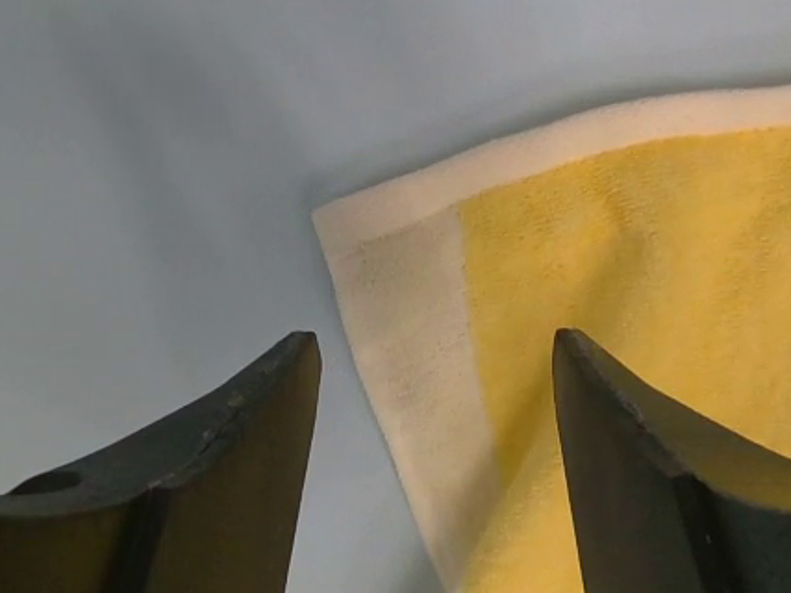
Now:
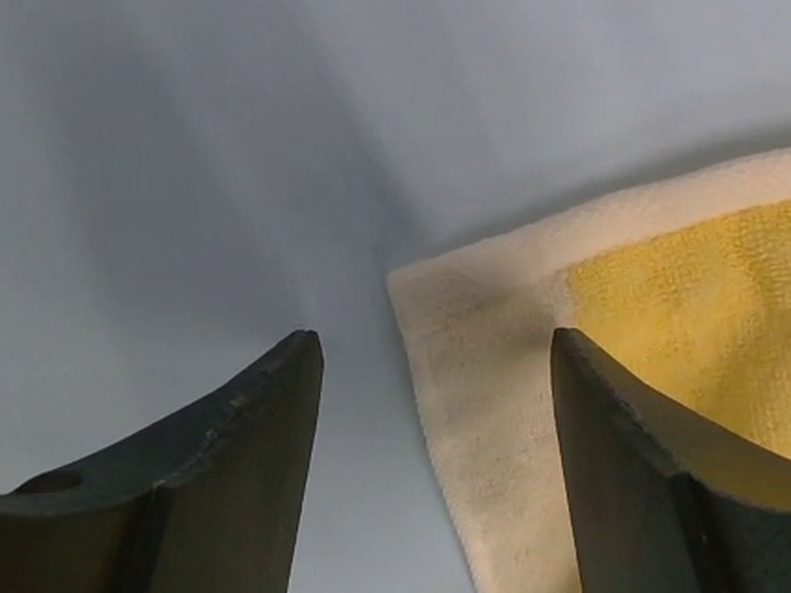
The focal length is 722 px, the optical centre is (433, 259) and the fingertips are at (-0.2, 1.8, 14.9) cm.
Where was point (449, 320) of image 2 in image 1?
[362, 246]
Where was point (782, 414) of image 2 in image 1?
[638, 320]
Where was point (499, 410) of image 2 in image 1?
[409, 323]
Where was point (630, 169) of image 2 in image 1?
[498, 119]
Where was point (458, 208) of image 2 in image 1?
[360, 150]
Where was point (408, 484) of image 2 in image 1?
[333, 383]
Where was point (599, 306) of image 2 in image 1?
[483, 234]
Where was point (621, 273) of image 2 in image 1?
[501, 207]
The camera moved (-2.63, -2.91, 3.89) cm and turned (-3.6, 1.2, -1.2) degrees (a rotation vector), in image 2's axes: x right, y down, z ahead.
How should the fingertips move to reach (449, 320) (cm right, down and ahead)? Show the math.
Same point in image 1: (362, 246)
Lens distortion: small
Corrected for the turn = (362, 246) rotated by (3.6, -1.2, 1.2) degrees = (347, 199)
Shift in y = 199 - 320 = -121 px
Pixels from centre = 199 - 259 = -60 px
Depth = (focal length * move down - pixels from centre * move ahead) / shift = (722 * (-2.91) - (-60) * 3.89) / (-121) = (-2101.02 - (-233.4)) / (-121) = -1867.62 / (-121) = 15.4 cm
Right of the camera = (x - centre x) * depth / focal length = (449 - 433) * 15.4 / 722 = 0.3 cm
Down from the camera = (y - centre y) * depth / focal length = (320 - 259) * 15.4 / 722 = 1.3 cm
Offset = (right, down, depth) - fingertips = (0.3, 1.3, 15.4) - (-0.2, 1.8, 14.9) = (0.5, -0.5, 0.5) cm
Between the fingers? maybe
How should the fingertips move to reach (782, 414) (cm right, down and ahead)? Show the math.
Same point in image 1: (638, 320)
Lens distortion: small
Corrected for the turn = (638, 320) rotated by (3.6, -1.2, 1.2) degrees = (620, 278)
Shift in x = 620 - 782 = -162 px
Pixels from centre = 620 - 433 = 187 px
Depth = (focal length * move right - pixels from centre * move ahead) / shift = (722 * (-2.63) - 187 * 3.89) / (-162) = (-1898.86 - 727.43) / (-162) = -2626.29 / (-162) = 16.2 cm
Right of the camera ~ 8.0 cm
Down from the camera ~ 3.5 cm
Offset = (right, down, depth) - fingertips = (8.0, 3.5, 16.2) - (-0.2, 1.8, 14.9) = (8.2, 1.7, 1.3) cm
Between the fingers? no
